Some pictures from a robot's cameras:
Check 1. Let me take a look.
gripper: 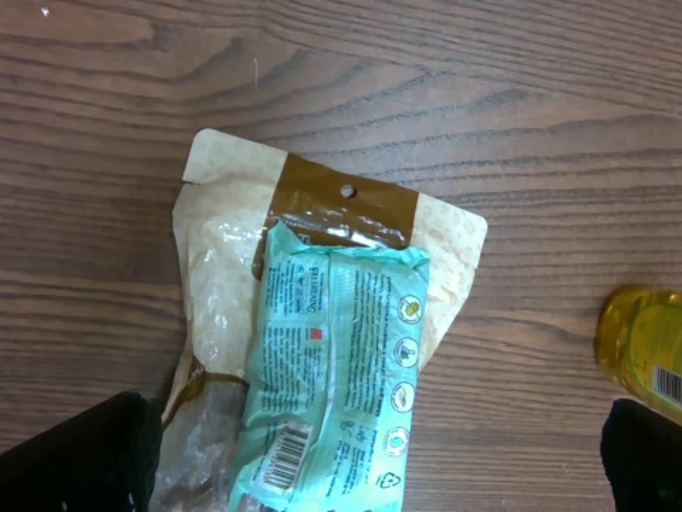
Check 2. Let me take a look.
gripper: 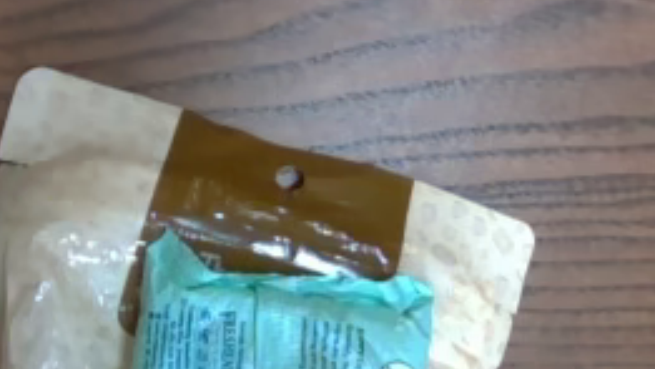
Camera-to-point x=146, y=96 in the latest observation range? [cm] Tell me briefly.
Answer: It's roughly 23.3 centimetres from the lens.
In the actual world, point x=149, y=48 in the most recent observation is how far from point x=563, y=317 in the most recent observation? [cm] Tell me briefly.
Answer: My estimate is 14.8 centimetres.
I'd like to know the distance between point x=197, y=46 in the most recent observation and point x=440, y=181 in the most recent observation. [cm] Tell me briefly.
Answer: It comes to 8.0 centimetres.
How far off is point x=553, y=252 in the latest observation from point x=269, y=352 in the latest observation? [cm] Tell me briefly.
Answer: Somewhere around 10.3 centimetres.
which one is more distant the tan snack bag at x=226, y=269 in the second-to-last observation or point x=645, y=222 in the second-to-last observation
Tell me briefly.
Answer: Point x=645, y=222 in the second-to-last observation sits farther back.
